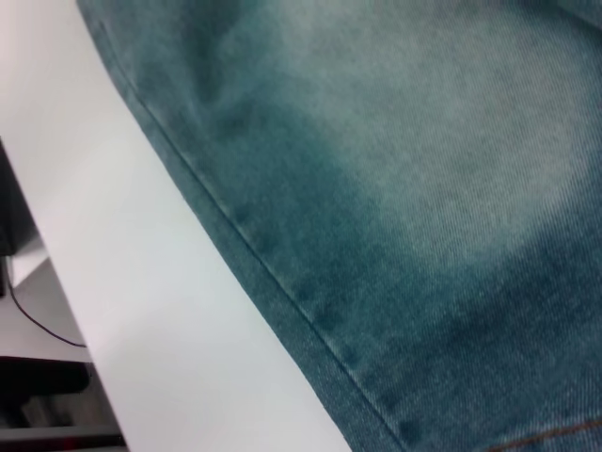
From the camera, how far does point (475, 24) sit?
23.0 centimetres

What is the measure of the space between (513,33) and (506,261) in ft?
0.295

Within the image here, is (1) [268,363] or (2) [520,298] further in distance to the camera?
(1) [268,363]

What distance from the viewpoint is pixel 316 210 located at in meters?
0.246

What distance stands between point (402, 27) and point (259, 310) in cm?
13.6

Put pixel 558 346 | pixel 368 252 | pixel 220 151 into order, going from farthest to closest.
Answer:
1. pixel 220 151
2. pixel 368 252
3. pixel 558 346

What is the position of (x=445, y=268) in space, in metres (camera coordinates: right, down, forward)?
(0.051, 0.015, 0.211)

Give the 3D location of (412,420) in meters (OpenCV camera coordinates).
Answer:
(0.037, 0.068, 0.203)

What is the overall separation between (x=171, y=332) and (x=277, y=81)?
0.131 m

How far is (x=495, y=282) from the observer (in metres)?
0.200

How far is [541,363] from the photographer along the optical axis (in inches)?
7.47

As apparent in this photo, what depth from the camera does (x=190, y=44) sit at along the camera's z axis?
30.7 centimetres

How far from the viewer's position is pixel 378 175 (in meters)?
0.235

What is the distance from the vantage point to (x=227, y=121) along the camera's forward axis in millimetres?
285

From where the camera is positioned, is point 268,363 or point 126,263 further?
point 126,263

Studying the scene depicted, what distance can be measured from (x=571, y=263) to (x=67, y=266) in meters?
0.258

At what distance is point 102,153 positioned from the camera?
1.079 feet

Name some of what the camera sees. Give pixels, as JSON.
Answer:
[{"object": "cable", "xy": [39, 324]}]
